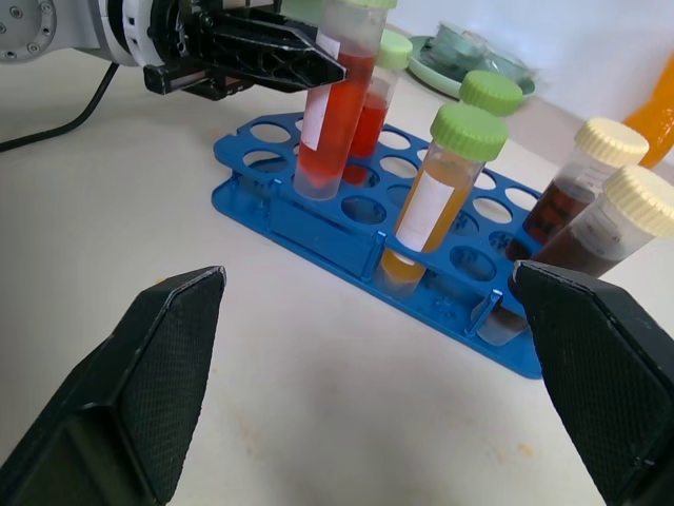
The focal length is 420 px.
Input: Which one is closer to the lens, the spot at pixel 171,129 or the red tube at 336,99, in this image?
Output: the red tube at 336,99
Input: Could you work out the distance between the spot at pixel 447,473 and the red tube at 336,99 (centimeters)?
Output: 18.4cm
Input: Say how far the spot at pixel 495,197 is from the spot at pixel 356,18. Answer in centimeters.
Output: 16.6cm
